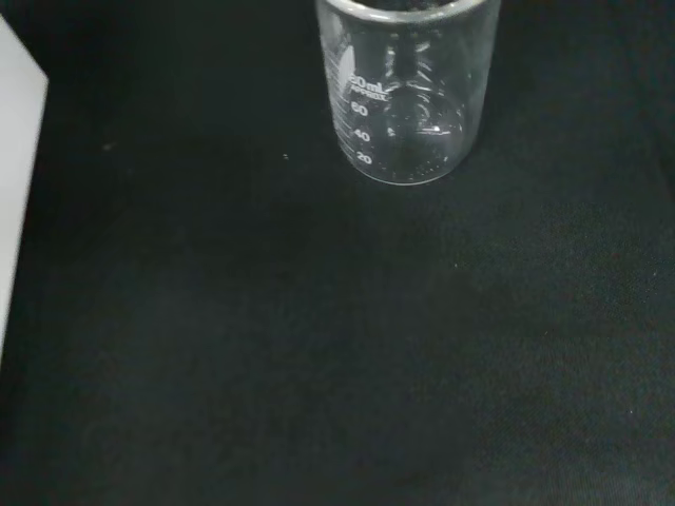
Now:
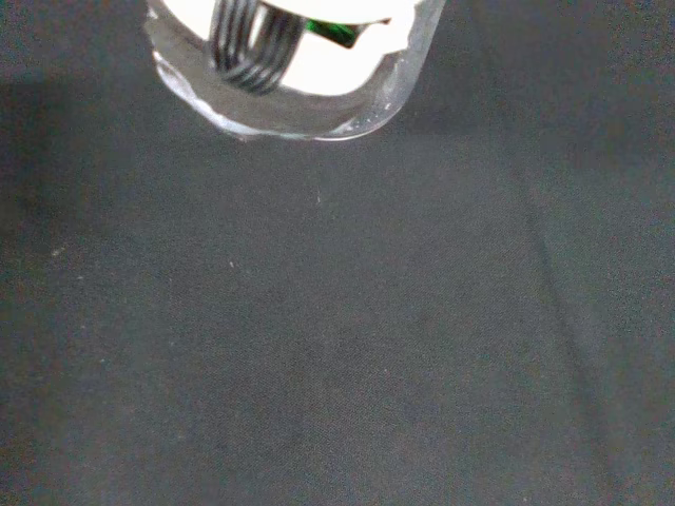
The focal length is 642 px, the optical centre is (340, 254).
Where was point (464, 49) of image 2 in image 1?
out of view
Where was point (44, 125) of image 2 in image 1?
[105, 26]
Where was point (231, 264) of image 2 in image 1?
[286, 152]
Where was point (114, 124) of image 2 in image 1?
[173, 22]
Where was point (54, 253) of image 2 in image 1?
[106, 147]
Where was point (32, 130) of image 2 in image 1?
[93, 31]
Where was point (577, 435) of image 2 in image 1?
out of view
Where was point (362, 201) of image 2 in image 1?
hidden
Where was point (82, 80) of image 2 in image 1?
out of view
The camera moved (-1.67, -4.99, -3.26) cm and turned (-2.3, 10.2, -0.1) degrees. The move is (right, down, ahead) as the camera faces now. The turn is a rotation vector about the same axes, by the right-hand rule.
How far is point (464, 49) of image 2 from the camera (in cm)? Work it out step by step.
In image 1: out of view, so can't triangulate
Estimated depth ≈ 30.9 cm
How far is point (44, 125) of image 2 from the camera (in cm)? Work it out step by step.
In image 1: (105, 26)
Lens distortion: small
Without the rotation = (105, 26) rotated by (2.3, -10.2, 0.1) degrees = (-40, -26)
Parallax in y = -26 − 125 = -151 px
Pixels from centre = -26 − 254 = -280 px
Depth = (focal length × move down − pixels from centre × move ahead) ÷ parallax = (642 × (-4.99) − (-280) × (-3.26)) ÷ (-151) = (-3203.58 − 912.8) ÷ (-151) = -4116.38 ÷ (-151) = 27.3 cm
